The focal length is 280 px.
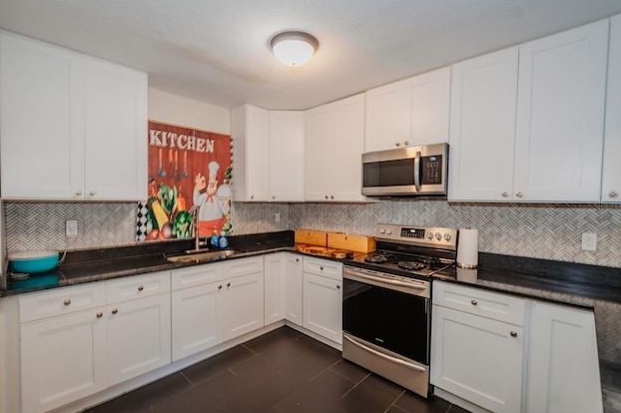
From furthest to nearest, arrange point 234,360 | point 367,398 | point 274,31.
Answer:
point 234,360, point 367,398, point 274,31

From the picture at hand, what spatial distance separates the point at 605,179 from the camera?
158cm

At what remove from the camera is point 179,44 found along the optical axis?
184 cm

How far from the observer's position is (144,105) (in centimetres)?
223

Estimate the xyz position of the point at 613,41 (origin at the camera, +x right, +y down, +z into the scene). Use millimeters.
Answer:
(1662, -907, 1547)

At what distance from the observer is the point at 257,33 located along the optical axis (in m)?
1.71

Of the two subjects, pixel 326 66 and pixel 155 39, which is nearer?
pixel 155 39

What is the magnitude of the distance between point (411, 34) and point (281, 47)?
806 mm

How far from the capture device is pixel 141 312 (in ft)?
6.74

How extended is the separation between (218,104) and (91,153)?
4.50 feet

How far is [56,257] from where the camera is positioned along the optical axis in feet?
6.42

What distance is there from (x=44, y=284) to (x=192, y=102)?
199cm

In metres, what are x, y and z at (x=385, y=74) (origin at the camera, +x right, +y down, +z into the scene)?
(0.61, -1.07, 2.29)

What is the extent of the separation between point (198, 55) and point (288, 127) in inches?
52.1

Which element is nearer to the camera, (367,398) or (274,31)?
(274,31)

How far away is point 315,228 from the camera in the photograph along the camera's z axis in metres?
3.52

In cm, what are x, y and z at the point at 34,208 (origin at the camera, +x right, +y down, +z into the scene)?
(-200, 2, 205)

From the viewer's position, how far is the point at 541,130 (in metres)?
1.77

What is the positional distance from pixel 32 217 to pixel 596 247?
3.86m

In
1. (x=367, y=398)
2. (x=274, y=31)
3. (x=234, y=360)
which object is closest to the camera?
(x=274, y=31)

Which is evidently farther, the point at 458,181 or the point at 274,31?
the point at 458,181

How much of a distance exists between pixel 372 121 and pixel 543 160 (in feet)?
4.25

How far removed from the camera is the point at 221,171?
3.11m
